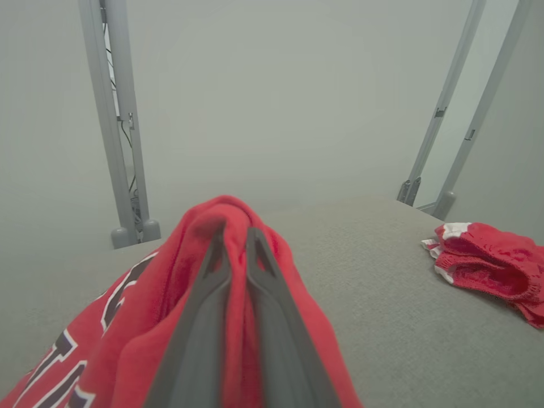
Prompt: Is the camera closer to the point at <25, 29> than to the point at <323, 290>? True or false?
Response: false

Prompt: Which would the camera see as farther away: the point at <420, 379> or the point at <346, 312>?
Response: point at <346, 312>

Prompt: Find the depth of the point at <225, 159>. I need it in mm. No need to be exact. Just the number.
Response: 705

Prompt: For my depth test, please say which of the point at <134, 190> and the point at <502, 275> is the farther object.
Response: point at <134, 190>

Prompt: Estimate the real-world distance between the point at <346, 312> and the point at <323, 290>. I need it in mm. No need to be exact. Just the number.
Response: 37

